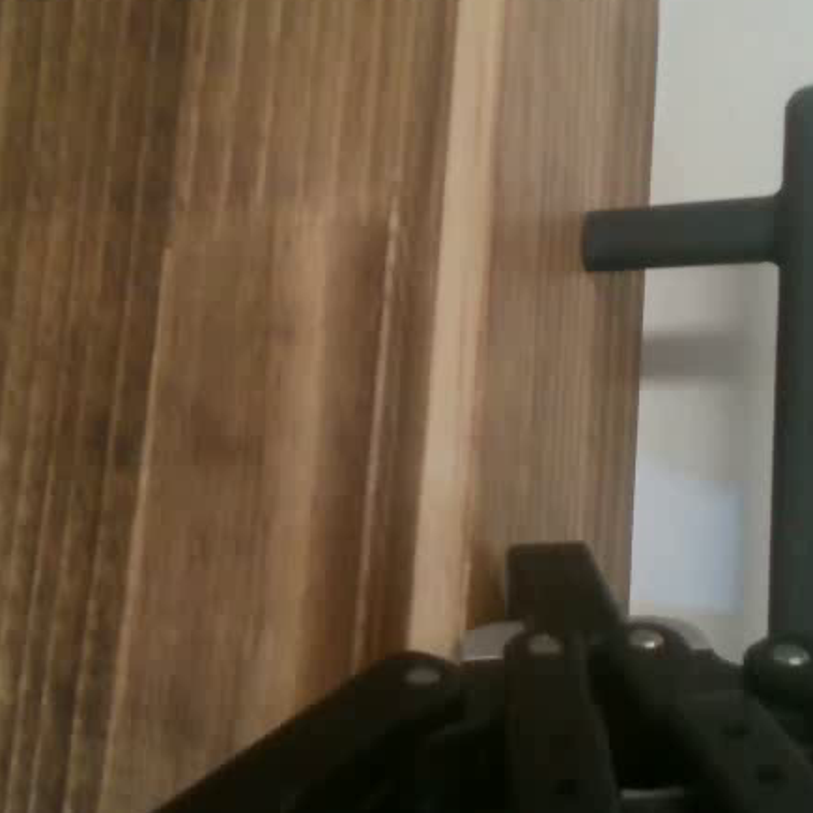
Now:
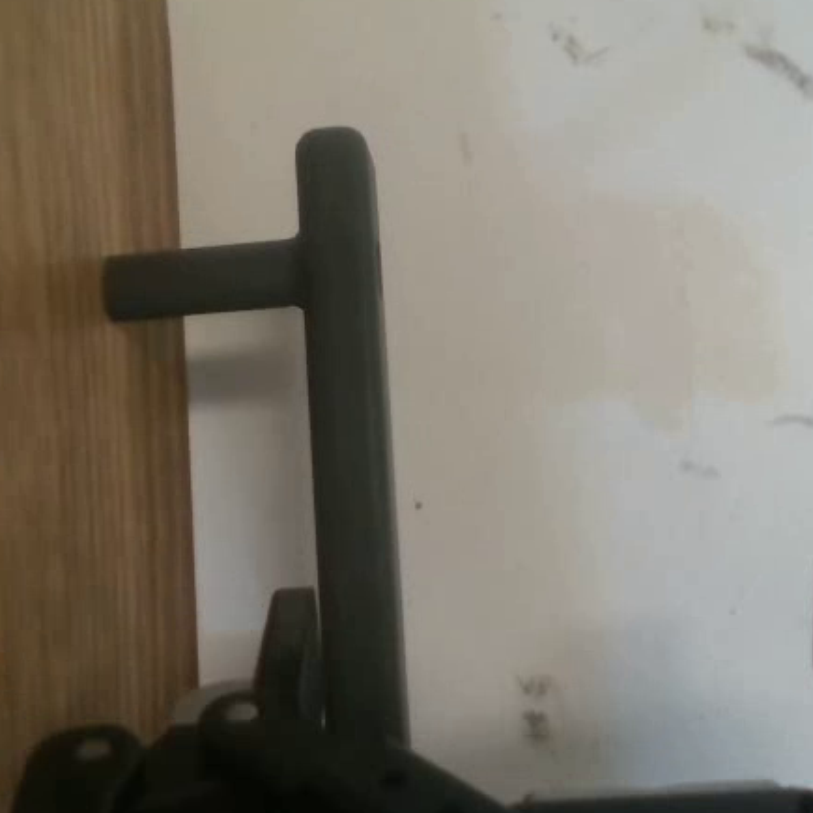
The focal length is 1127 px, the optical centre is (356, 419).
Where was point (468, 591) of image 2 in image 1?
out of view
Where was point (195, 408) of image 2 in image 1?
[646, 380]
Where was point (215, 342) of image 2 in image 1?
[671, 320]
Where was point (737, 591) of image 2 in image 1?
out of view
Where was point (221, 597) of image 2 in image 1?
[655, 563]
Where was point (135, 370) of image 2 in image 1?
[600, 321]
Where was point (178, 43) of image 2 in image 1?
[664, 36]
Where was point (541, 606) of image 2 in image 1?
out of view
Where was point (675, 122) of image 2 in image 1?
out of view
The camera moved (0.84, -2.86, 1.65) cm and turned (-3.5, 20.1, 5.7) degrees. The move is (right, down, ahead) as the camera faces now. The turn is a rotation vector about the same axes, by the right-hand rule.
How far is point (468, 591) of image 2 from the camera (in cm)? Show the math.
Match in image 1: out of view, so can't triangulate
Depth by eye: about 27.7 cm
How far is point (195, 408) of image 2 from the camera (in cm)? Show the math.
Match in image 1: (646, 380)
Lens distortion: small
With the camera's turn undone = (646, 380) rotated by (3.5, -20.1, -5.7) degrees = (236, 304)
Parallax in y = 304 - 408 = -104 px
Pixels from centre = 304 - 419 = -115 px
Depth = (focal length * move down - pixels from centre * move ahead) / parallax = (1127 * (-2.86) - (-115) * 1.65) / (-104) = (-3223.22 - (-189.75)) / (-104) = -3033.47 / (-104) = 29.2 cm
